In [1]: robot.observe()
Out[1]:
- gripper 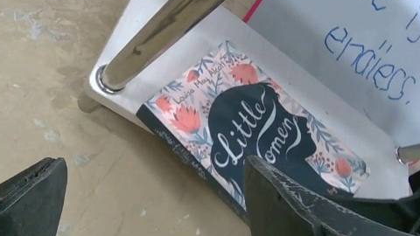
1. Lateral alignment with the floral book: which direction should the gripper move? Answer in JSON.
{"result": "right"}
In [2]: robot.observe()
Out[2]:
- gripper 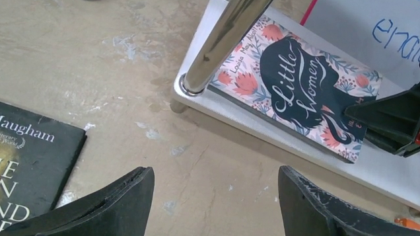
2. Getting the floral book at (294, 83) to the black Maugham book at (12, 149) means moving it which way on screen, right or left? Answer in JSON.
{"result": "left"}
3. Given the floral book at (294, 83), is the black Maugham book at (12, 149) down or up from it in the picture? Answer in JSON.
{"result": "down"}
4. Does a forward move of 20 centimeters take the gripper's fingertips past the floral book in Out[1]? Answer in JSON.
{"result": true}
